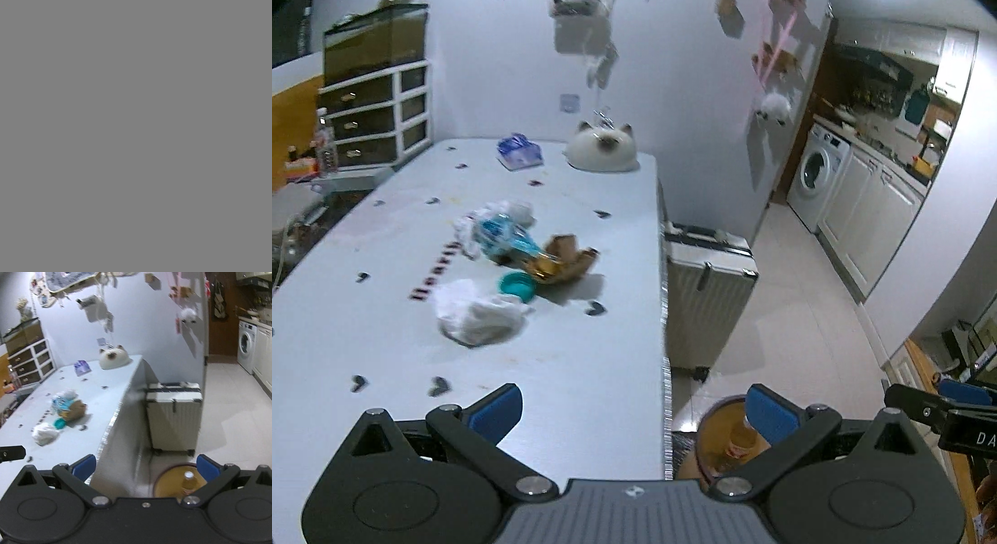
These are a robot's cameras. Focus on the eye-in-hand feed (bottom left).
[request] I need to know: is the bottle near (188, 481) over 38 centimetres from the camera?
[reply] Yes.
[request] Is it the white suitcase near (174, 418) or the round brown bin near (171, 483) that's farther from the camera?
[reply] The white suitcase.
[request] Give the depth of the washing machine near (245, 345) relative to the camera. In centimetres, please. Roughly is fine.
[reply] 198 centimetres.
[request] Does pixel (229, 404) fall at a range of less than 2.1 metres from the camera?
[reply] Yes.
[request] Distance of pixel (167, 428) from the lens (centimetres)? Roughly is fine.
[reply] 102 centimetres.
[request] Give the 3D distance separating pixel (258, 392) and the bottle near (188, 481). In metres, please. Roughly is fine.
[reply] 1.85 metres.
